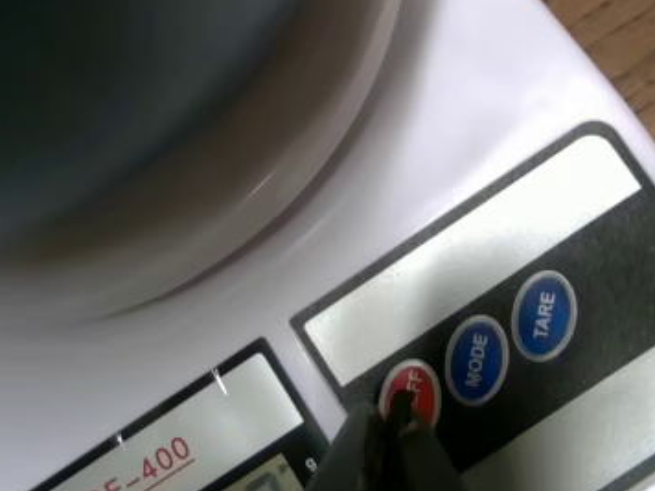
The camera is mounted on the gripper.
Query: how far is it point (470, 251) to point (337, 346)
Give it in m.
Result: That's roughly 0.030 m.
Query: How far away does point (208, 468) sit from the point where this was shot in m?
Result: About 0.113 m from the camera.
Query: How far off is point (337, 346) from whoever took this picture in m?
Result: About 0.110 m from the camera.
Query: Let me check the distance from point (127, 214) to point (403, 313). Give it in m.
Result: I get 0.050 m.
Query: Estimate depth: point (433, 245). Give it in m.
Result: Depth: 0.107 m.
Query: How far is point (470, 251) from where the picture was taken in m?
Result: About 0.106 m from the camera.
